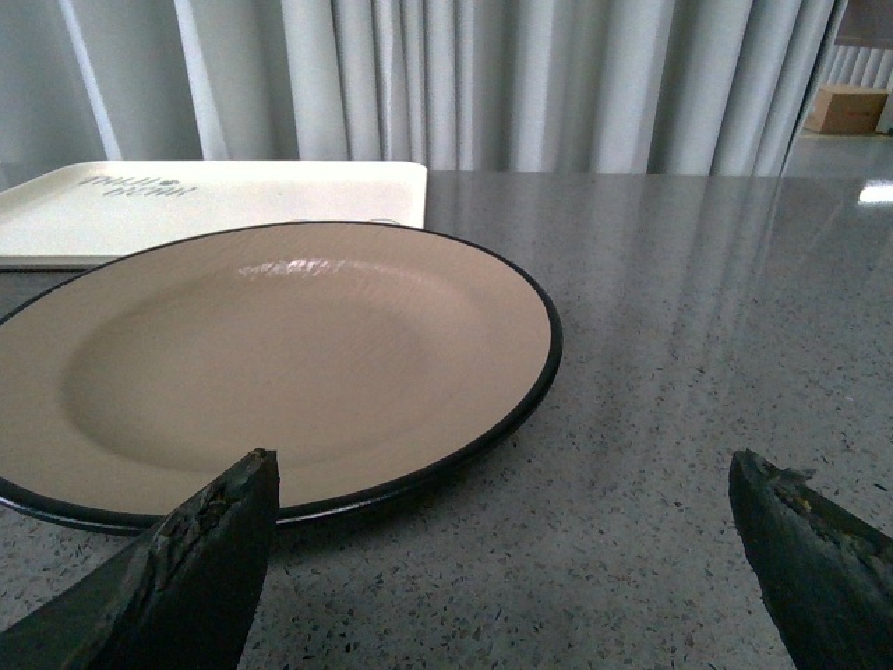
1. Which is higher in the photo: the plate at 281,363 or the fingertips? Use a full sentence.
In the photo, the plate at 281,363 appears higher than the fingertips.
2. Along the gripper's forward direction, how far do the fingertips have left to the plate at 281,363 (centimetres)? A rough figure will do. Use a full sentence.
The forward offset of the plate at 281,363 from the gripper's fingertips along the approach axis is 14 centimetres.
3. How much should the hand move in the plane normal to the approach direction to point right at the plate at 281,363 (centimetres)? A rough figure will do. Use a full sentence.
The in-plane displacement from the gripper axis to the plate at 281,363 amounts to 8 centimetres left and 7 centimetres down.
